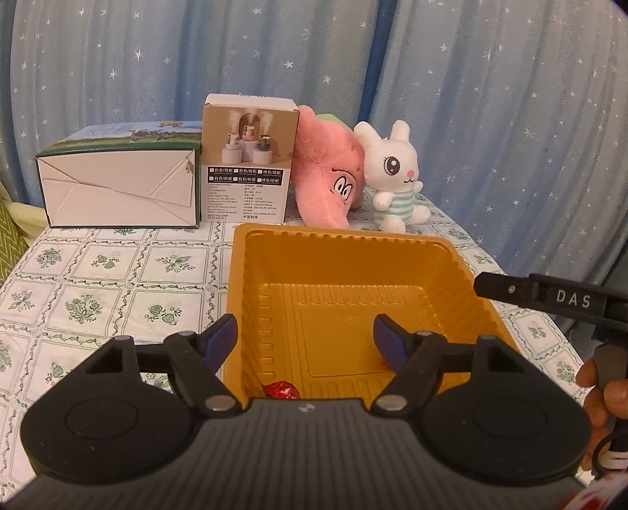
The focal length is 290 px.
the spot at (389, 51) range from camera (millimeters) ... 499
closer to viewer the spot at (494, 210) vs the spot at (125, 301) ... spot at (125, 301)
the spot at (152, 74) distance to camera (millimeters) ... 555
dist the spot at (389, 51) to the spot at (494, 210) (millimeters) ... 552
camera range to the spot at (238, 297) (millimeters) ... 231
